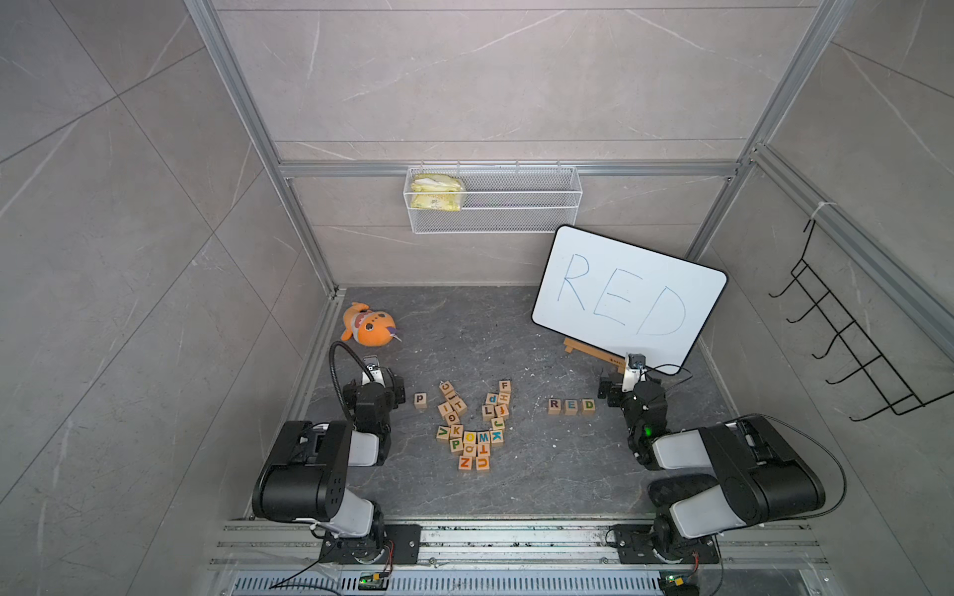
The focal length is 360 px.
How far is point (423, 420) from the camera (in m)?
0.935
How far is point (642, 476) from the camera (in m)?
0.844
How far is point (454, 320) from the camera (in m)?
1.147
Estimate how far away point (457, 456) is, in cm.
85.6
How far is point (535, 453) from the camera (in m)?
0.876
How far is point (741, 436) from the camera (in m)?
0.528
